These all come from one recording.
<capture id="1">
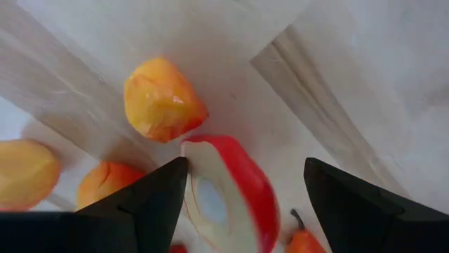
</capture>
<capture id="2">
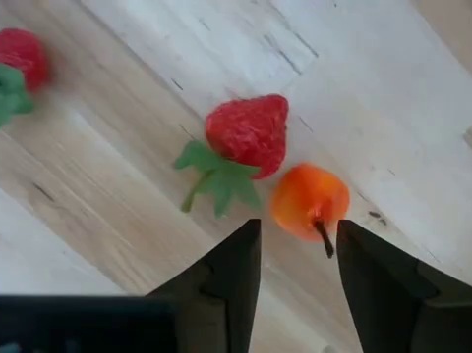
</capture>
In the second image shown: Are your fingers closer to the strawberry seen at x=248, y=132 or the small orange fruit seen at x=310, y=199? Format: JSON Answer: {"result": "small orange fruit"}
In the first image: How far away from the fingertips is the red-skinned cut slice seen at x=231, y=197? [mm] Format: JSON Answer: {"result_mm": 20}
